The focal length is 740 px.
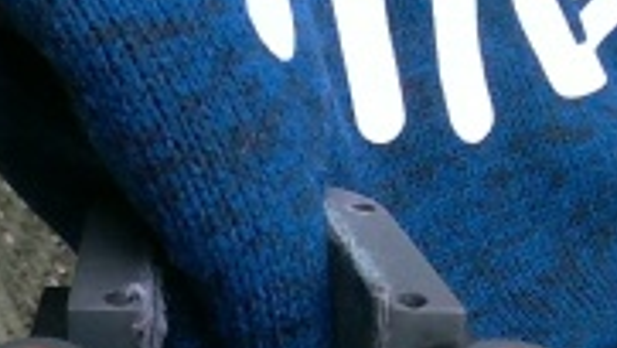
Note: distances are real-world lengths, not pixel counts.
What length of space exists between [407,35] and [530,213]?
4.1 centimetres

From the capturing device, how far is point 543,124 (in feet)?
0.489

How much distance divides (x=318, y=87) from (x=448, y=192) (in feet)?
0.142

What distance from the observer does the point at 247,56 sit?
0.284 feet

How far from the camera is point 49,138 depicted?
10.0 cm

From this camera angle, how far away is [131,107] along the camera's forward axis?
7.9 centimetres

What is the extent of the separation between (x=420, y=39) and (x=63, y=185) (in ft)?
0.212

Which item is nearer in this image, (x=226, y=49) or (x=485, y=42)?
(x=226, y=49)

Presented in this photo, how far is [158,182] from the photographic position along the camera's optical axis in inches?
3.19

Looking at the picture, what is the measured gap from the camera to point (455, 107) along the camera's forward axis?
136mm

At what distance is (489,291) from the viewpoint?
0.132 m

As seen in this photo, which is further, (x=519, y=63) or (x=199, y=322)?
(x=519, y=63)

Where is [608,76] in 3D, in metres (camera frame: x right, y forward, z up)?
(0.067, 0.186, 0.022)

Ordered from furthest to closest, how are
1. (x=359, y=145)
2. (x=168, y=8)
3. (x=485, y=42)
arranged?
(x=485, y=42) → (x=359, y=145) → (x=168, y=8)

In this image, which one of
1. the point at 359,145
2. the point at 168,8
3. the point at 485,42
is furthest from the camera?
the point at 485,42

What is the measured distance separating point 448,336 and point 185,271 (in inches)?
1.15

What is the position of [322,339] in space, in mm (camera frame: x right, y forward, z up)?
(1, 89, -20)

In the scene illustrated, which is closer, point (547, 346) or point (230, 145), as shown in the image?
point (230, 145)

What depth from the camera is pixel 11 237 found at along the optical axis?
11.77 inches

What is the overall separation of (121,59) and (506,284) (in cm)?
8.3

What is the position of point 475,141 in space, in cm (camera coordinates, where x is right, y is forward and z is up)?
(2.9, 13.9, 0.6)

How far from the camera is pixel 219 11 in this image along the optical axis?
0.282 ft

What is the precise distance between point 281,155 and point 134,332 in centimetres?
2.7
